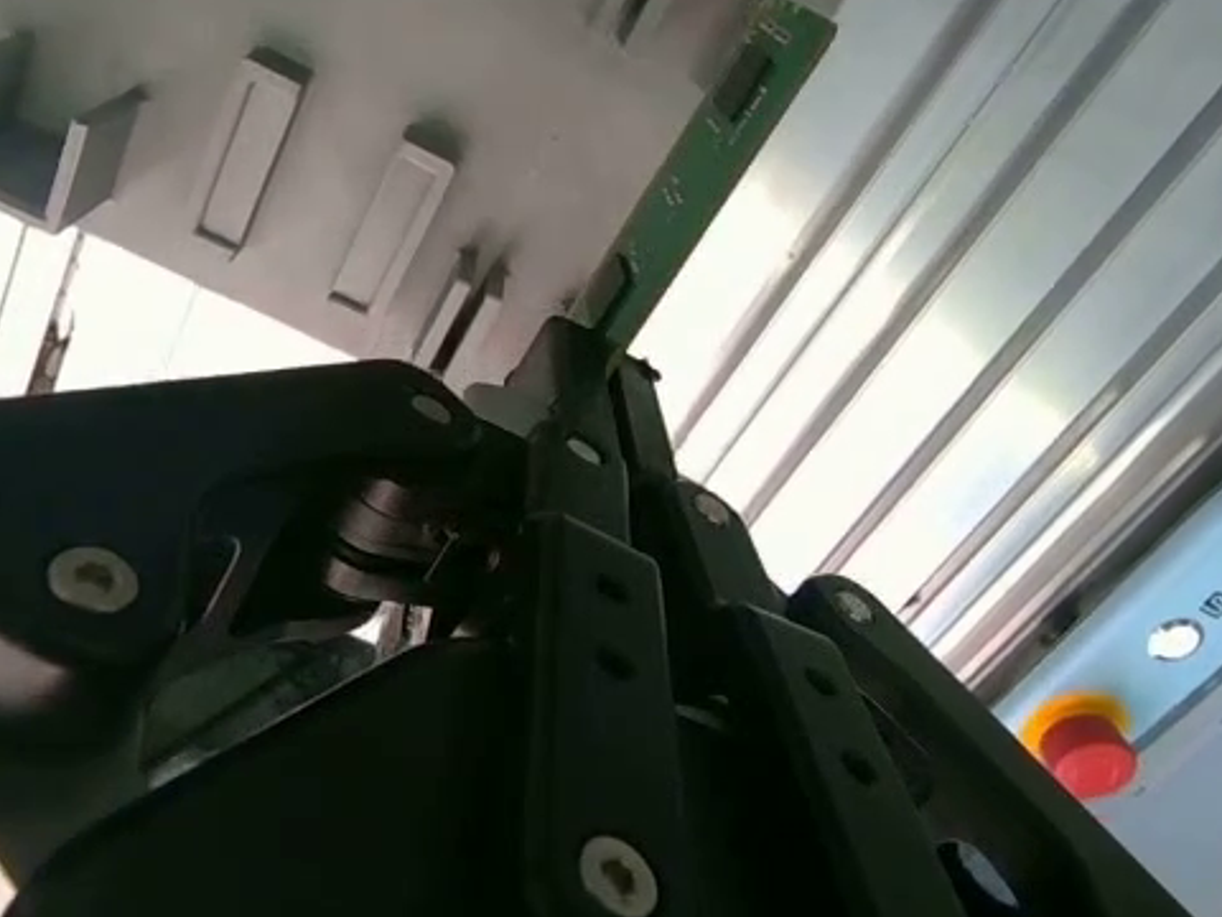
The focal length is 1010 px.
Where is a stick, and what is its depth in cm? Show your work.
Location: (714, 146)
Edges: (605, 334), (805, 6)
Size in the image = √((805 − 605)² + (334 − 6)²) = 384 px
True size ≈ 5.9 cm
Distance = focal length × true size / size in the image = 1010 × 5.9 / 384 = 15.5 cm
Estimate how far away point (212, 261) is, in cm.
31.0
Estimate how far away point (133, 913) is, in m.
0.057
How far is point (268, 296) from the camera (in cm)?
31.6
